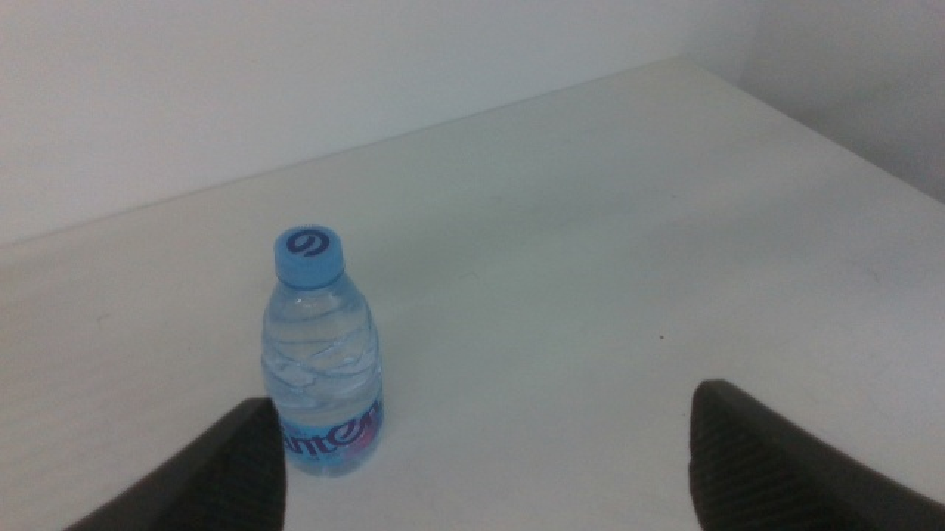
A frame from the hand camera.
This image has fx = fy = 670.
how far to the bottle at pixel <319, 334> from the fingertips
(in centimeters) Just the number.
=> 22.6
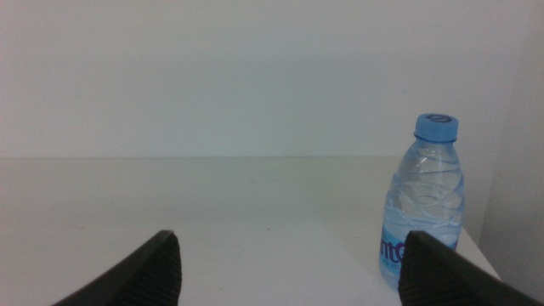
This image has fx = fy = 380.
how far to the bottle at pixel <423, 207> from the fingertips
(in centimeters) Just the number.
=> 23.2
